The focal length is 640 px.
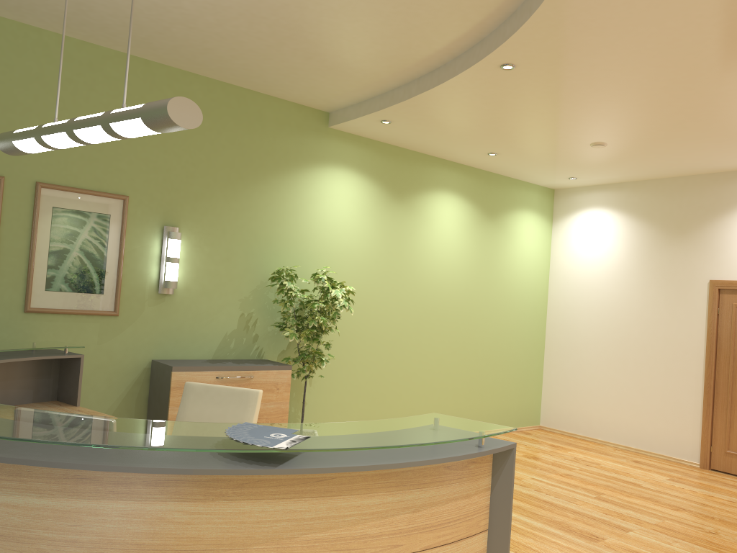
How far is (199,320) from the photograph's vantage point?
571cm

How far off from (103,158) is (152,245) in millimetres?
810

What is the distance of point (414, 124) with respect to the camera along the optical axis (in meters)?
6.21

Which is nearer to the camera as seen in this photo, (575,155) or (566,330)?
(575,155)

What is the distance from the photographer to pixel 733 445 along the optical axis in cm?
693

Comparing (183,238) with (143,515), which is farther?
(183,238)

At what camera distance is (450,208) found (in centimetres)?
769

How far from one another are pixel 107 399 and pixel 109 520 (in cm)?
356

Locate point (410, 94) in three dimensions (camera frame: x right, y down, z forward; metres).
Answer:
(0.36, -1.55, 5.44)

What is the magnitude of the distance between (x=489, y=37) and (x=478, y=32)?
9cm

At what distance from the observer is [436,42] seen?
4598 millimetres

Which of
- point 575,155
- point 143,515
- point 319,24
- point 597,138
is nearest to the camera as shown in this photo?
point 143,515

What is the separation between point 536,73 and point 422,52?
861mm

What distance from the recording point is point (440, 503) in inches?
92.7

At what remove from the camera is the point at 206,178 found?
573 cm

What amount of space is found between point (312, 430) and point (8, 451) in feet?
3.15

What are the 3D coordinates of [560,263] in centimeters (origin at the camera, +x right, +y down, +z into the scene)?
(265, -18, 882)

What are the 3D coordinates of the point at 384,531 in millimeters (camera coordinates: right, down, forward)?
(56, 879, 2206)

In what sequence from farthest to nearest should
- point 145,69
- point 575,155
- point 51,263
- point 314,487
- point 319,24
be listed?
point 575,155
point 145,69
point 51,263
point 319,24
point 314,487

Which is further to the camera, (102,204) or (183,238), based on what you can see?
(183,238)

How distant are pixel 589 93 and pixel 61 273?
14.3ft

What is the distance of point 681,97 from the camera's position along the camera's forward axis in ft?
16.2

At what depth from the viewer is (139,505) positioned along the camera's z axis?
1.95 m
